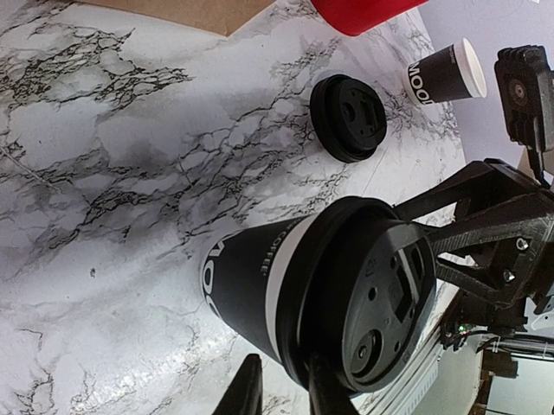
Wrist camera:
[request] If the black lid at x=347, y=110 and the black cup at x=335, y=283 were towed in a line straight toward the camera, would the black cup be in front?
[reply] yes
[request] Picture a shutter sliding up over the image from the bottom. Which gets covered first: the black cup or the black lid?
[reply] the black cup
